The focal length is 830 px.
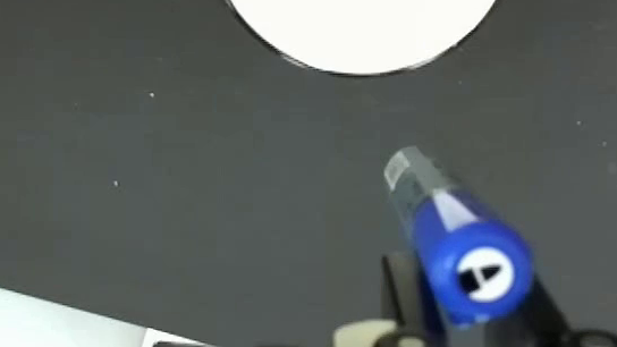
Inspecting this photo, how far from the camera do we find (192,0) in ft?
1.230

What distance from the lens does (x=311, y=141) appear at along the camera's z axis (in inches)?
16.84

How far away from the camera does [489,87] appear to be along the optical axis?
39.4cm

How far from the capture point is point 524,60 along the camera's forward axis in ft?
1.256

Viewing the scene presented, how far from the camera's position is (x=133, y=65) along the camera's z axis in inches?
15.82

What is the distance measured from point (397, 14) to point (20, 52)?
0.215 metres

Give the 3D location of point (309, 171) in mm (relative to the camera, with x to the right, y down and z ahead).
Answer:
(0, -1, 442)

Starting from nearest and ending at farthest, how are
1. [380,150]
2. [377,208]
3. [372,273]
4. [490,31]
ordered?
[490,31] < [380,150] < [377,208] < [372,273]

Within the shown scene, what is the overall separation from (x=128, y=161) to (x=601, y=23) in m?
0.245

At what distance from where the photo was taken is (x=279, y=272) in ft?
1.648

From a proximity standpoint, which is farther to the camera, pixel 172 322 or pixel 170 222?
pixel 172 322

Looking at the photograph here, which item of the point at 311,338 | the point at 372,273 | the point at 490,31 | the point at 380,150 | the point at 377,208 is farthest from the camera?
the point at 311,338

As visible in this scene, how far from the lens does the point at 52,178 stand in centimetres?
46.2

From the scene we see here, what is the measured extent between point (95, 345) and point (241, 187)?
61.8 cm

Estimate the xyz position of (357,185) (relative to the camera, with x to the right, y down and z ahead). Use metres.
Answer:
(0.027, 0.007, 0.447)

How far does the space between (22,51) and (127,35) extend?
5.4 cm

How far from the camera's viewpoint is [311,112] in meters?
0.414

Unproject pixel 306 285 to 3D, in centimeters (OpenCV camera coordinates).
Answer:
(-0.1, 6.9, 50.9)

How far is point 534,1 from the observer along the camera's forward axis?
36.1 centimetres

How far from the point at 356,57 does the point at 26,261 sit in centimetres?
31.9

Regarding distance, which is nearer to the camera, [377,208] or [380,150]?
[380,150]

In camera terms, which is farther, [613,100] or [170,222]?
[170,222]

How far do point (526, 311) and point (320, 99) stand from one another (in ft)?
0.899
